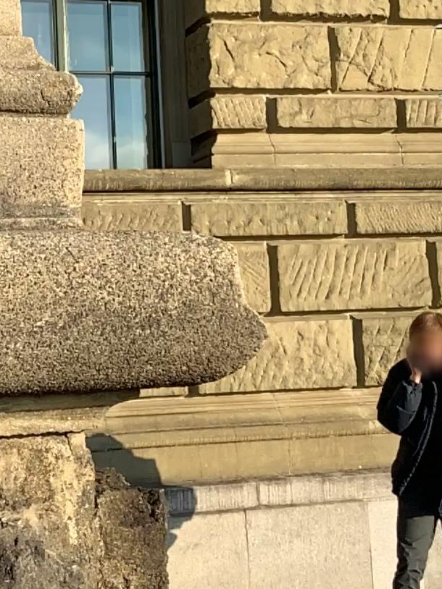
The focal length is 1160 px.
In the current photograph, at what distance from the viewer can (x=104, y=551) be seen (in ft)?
3.83

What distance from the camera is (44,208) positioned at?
112 centimetres

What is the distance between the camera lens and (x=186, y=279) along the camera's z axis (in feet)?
3.34

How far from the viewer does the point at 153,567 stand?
119 cm

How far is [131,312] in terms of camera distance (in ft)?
3.28
